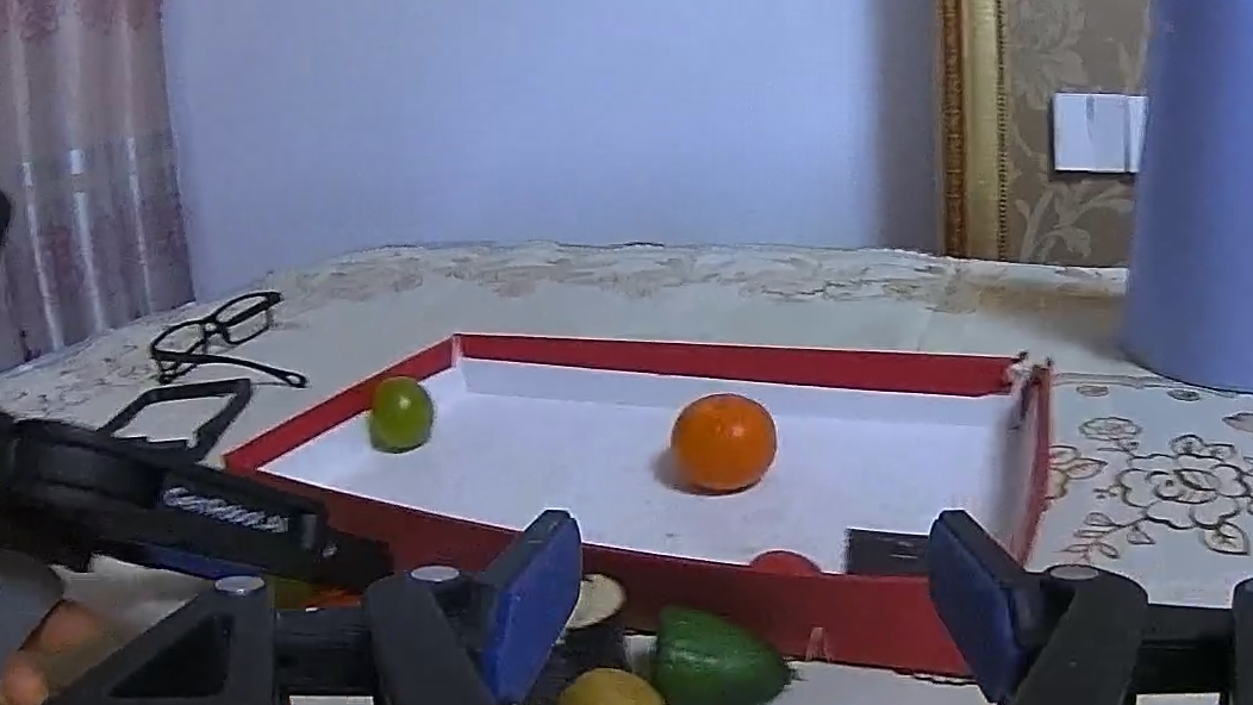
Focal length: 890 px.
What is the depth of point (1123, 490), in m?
0.344
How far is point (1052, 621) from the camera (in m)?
0.090
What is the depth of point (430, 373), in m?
0.466
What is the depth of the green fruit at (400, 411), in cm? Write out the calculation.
Real size: about 3.7 cm
Opposite edges: (400, 376), (400, 453)
Size in the image = 453 - 376 = 77 px
Depth = focal length * real size / size in the image = 890 * 3.7 / 77 = 42.8 cm
